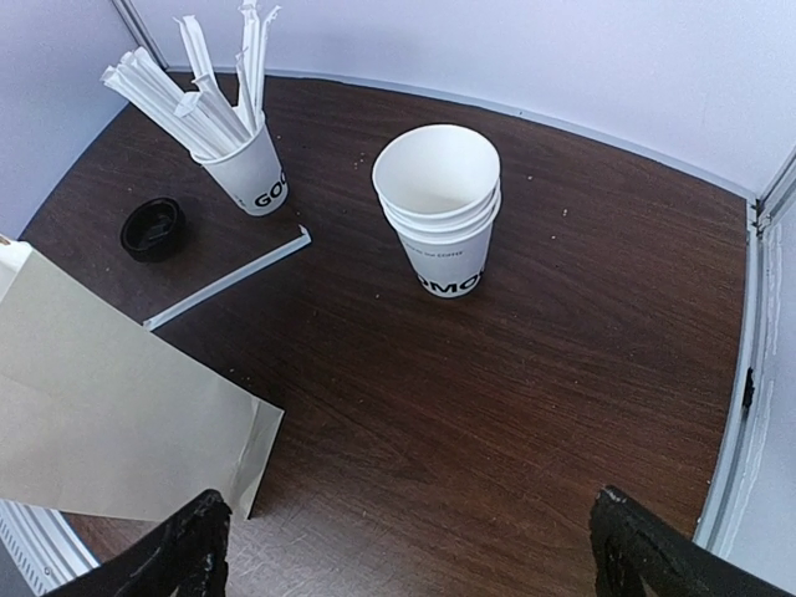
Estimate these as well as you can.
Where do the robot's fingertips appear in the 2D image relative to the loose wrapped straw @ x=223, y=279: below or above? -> below
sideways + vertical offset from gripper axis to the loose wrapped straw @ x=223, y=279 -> left: 8.0 in and down: 2.9 in
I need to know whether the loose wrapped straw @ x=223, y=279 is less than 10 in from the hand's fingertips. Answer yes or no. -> no
